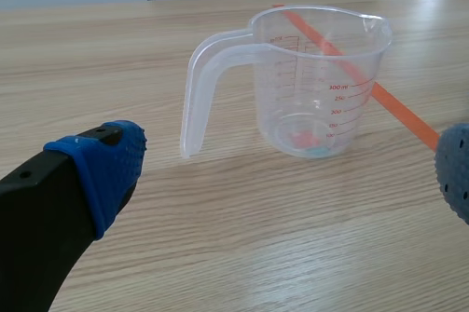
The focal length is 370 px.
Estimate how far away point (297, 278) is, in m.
0.194
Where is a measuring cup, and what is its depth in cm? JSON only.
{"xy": [303, 104], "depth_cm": 23.5}
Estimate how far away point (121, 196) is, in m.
0.101
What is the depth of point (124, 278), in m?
0.190
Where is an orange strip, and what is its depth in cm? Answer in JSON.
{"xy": [406, 117], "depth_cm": 32.1}
